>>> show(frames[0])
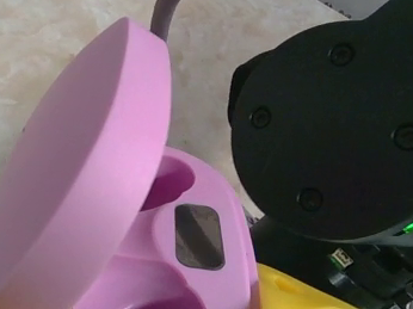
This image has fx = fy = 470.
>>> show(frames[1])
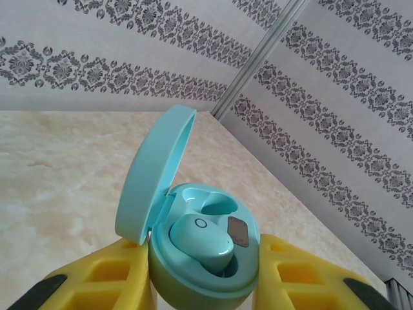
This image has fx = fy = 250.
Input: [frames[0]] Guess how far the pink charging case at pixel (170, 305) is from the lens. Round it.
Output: Around 0.08 m.
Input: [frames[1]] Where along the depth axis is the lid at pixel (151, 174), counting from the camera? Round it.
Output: Around 0.07 m.
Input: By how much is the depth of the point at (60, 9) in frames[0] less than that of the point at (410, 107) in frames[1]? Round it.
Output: 0.17 m.
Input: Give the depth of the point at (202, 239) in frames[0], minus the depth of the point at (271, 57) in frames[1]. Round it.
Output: -0.73 m.
